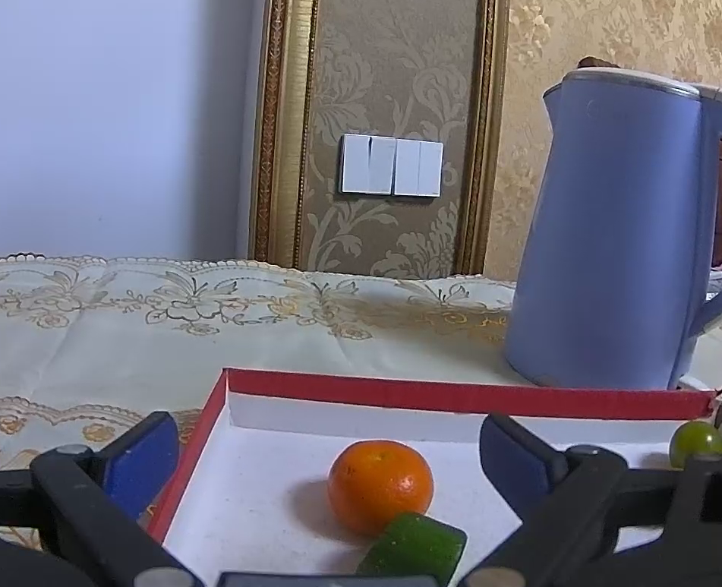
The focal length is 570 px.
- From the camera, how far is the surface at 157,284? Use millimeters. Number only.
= 507
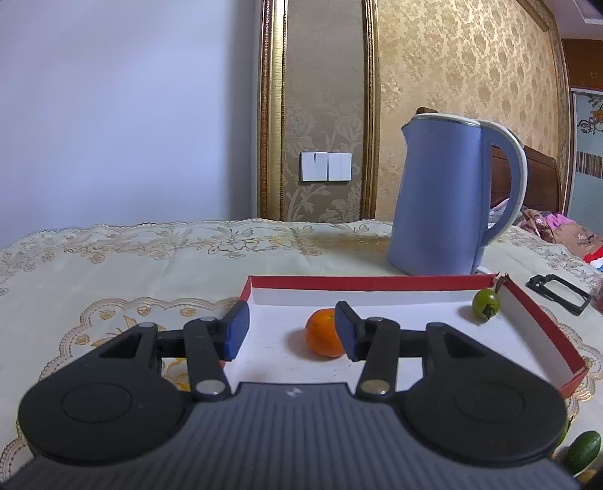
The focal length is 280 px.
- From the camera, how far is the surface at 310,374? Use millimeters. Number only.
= 207
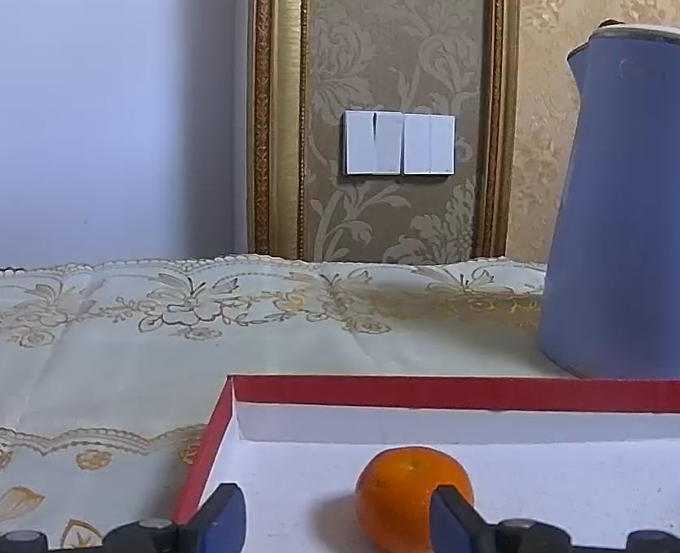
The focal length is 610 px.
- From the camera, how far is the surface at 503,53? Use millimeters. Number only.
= 871
